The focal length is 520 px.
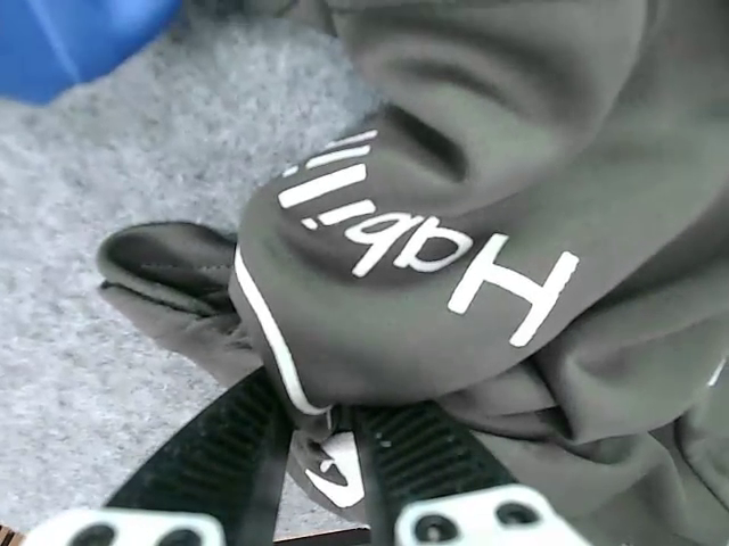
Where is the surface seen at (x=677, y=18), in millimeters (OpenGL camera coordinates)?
(59, 46, -94)

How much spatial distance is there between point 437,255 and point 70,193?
8.2 cm

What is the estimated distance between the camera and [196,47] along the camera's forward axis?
0.100 metres

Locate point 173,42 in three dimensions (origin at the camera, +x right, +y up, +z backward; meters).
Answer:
(-0.034, 0.043, -0.099)

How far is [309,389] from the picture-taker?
0.359 feet

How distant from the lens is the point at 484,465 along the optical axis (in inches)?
3.42

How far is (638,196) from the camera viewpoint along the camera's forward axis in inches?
4.10

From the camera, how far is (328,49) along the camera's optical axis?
0.100m

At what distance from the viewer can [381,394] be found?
0.107 meters

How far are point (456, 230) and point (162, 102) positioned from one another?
65 millimetres

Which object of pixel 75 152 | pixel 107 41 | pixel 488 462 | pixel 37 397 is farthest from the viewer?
pixel 37 397

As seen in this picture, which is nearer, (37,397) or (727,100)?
(727,100)

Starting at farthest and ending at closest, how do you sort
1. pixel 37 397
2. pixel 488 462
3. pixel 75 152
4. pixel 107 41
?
pixel 37 397 > pixel 75 152 > pixel 488 462 > pixel 107 41

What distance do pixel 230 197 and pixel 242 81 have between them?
2.6 cm

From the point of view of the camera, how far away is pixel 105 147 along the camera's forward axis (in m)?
0.110

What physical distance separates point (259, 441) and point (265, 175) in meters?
0.056

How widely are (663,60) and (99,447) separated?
184mm

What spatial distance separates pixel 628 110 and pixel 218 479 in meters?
0.101

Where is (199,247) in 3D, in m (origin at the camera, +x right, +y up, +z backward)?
(-0.035, 0.005, -0.119)

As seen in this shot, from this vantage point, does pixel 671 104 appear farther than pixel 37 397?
No

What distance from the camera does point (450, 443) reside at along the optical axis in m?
0.093

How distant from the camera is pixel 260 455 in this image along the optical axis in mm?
93

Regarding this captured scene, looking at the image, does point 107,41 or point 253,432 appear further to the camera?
point 253,432
